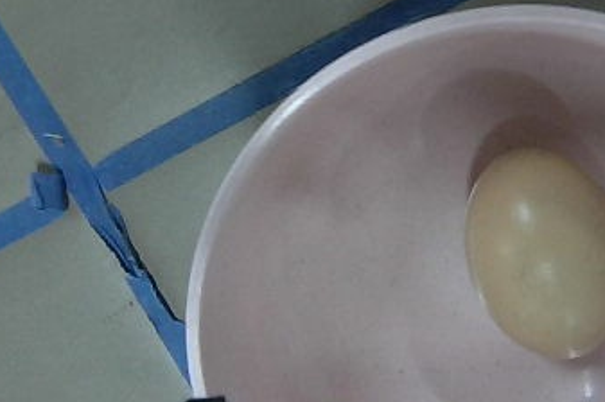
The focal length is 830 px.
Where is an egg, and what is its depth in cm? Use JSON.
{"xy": [544, 262], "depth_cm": 21.2}
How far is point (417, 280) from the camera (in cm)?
24.4
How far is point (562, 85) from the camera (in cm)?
22.0
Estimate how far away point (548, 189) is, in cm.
21.5
